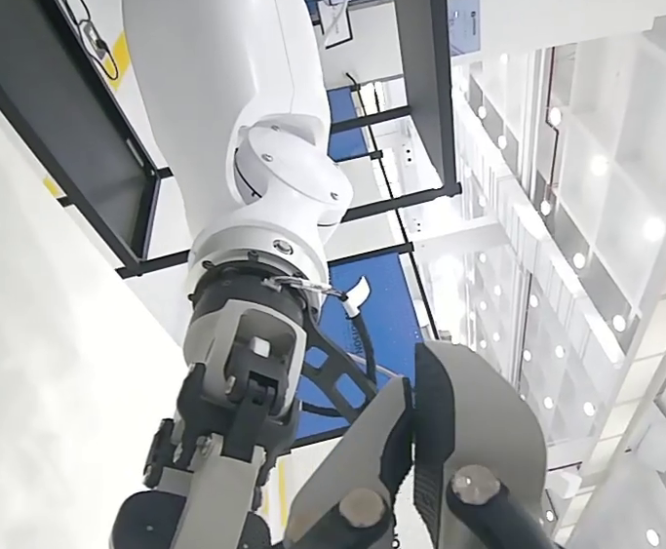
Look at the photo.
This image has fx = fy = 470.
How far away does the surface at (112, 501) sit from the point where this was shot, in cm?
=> 44.4 centimetres
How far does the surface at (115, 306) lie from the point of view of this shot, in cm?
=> 52.3 centimetres
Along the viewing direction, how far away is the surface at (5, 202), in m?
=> 0.418 metres
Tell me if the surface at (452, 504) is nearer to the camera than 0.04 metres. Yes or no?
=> No
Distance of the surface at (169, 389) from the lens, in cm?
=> 58.3 centimetres
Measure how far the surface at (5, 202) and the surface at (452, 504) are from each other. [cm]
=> 44.1 centimetres
